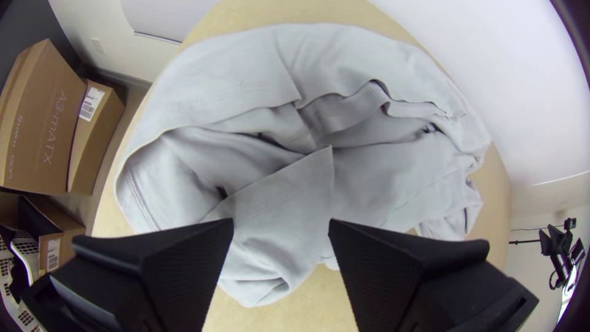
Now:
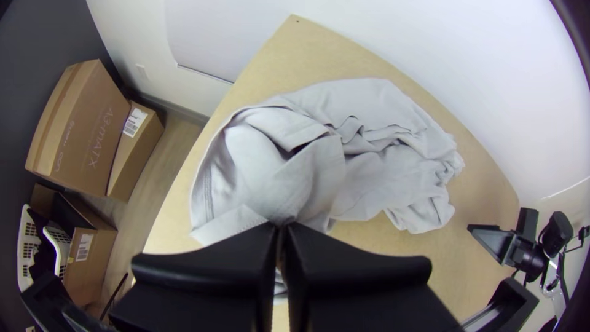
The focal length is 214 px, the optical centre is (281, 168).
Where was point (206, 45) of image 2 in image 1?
[165, 4]
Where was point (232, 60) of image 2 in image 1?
[196, 19]
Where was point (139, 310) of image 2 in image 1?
on the gripper
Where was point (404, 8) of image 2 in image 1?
out of view
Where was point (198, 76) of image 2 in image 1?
[157, 42]
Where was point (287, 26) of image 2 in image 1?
out of view
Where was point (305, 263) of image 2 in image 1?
on the gripper
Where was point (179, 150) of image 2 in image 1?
hidden
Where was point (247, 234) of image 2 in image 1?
on the gripper
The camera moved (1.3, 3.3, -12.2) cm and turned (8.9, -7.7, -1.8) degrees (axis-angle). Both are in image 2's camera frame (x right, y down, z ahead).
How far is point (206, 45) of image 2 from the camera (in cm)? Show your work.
Match in image 1: (165, 4)
Lens distortion: too large to triangulate
Estimated depth ≈ 57.7 cm
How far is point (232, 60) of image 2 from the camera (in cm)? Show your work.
Match in image 1: (196, 19)
Lens distortion: too large to triangulate
Estimated depth ≈ 61.6 cm
